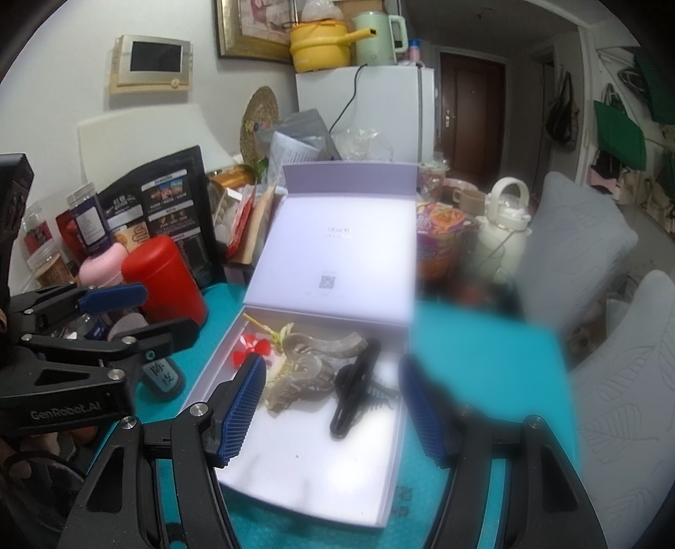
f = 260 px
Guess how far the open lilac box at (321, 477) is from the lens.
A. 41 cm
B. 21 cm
B. 21 cm
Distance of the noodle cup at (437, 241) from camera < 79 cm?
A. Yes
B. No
A. Yes
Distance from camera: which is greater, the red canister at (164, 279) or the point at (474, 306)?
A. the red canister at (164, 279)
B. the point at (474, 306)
B. the point at (474, 306)
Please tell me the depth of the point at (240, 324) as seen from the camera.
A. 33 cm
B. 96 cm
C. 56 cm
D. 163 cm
A. 33 cm
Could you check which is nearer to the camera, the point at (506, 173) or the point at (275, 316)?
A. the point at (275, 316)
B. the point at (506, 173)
A. the point at (275, 316)
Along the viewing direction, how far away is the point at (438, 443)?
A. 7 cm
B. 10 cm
A. 7 cm
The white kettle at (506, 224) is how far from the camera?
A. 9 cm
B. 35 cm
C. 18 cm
B. 35 cm
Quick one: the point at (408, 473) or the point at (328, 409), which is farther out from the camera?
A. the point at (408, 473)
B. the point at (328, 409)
B. the point at (328, 409)
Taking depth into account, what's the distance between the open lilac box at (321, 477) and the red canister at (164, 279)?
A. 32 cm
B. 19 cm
A. 32 cm
